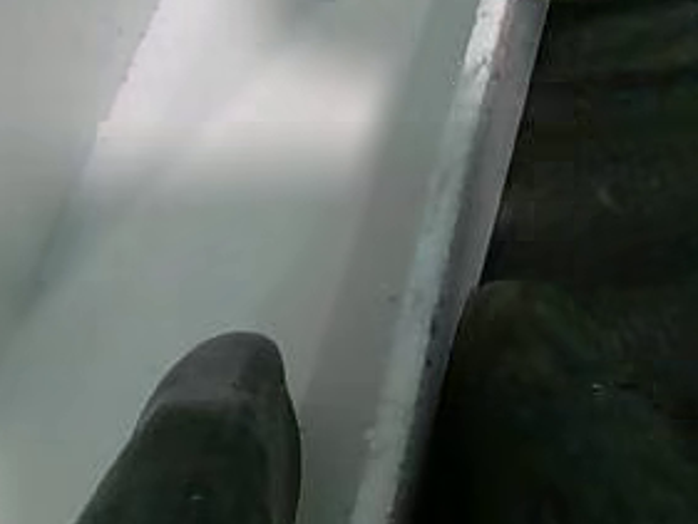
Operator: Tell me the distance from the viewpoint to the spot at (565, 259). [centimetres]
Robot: About 11.5 cm
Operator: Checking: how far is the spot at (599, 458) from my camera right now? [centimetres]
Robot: About 7.0 cm
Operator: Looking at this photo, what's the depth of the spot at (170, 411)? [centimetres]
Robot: About 7.7 cm
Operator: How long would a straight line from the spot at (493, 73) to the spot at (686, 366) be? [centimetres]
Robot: About 3.6 cm
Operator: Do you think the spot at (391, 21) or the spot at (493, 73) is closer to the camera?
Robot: The spot at (493, 73)
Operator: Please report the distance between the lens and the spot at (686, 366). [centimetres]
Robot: About 10.5 cm
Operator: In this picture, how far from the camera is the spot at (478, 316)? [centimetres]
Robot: About 8.7 cm
